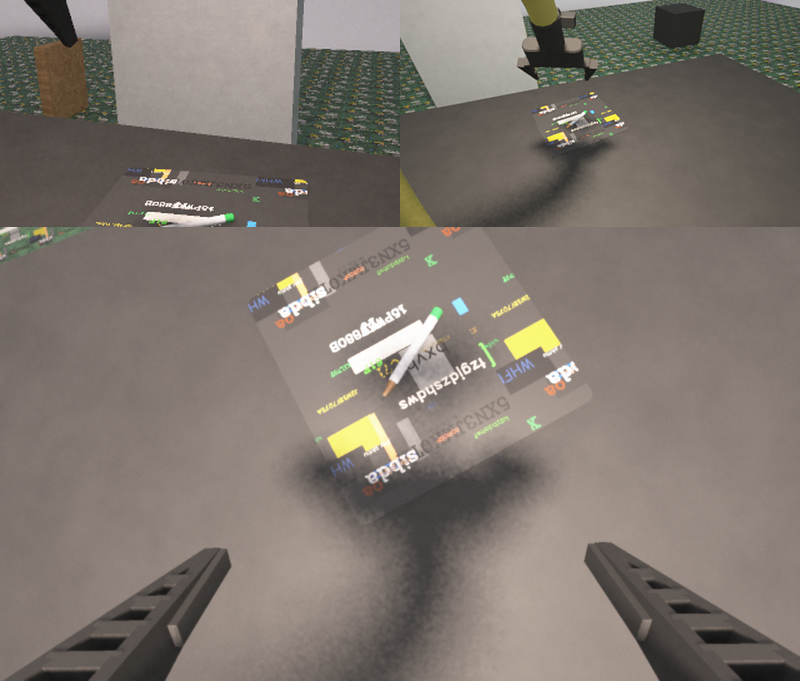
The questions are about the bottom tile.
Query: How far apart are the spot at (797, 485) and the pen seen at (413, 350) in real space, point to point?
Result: 36.3 centimeters.
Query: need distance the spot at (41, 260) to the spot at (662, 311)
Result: 67.9 centimeters.
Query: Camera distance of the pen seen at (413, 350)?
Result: 36.6 centimeters.
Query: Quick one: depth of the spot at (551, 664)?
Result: 32.3 centimeters.
